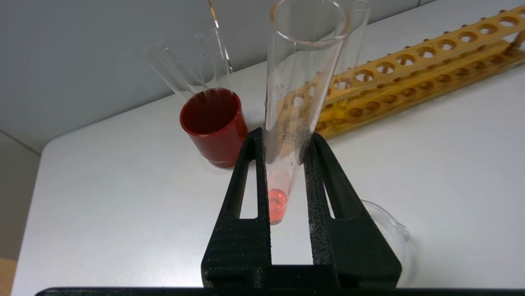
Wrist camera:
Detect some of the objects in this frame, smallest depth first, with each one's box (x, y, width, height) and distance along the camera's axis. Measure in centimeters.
- clear glass petri dish: [361, 200, 53, 87]; 30.4 cm
- red cup: [180, 88, 68, 80]; 38.2 cm
- yellow test tube rack: [315, 5, 210, 134]; 40.5 cm

